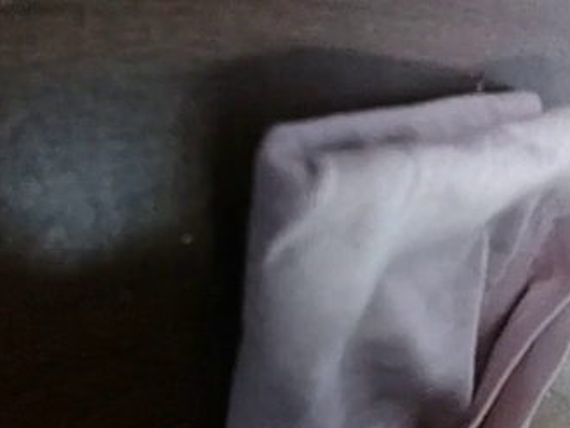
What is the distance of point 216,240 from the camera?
0.064 meters

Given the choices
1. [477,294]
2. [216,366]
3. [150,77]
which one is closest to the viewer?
[150,77]

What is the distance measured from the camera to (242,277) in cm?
6.9

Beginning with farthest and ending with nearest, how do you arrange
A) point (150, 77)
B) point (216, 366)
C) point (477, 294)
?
point (477, 294) > point (216, 366) > point (150, 77)

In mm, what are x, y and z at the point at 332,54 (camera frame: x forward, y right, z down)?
(65, 5, -18)

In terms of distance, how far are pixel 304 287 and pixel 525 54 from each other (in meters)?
0.061

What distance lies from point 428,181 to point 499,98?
0.026 metres

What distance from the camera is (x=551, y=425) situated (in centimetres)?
26.2

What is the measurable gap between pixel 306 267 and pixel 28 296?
3.1 centimetres

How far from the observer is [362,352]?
3.28 inches

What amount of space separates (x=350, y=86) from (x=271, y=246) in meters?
0.022

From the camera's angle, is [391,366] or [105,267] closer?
[105,267]

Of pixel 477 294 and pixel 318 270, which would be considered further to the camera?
pixel 477 294

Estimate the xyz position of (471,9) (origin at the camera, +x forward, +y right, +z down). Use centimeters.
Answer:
(8.0, 2.7, -3.0)

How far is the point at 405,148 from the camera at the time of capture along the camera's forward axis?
7.1 cm

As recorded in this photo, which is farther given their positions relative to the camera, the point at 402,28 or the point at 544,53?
the point at 544,53

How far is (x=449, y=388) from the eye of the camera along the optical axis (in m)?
0.098

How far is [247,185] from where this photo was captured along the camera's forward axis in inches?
2.53

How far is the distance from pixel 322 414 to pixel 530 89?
70mm

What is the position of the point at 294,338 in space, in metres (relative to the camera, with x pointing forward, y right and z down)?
(0.071, 0.001, 0.015)

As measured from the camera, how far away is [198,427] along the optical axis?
0.075m

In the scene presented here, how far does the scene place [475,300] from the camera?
94 mm

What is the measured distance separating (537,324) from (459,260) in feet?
0.117
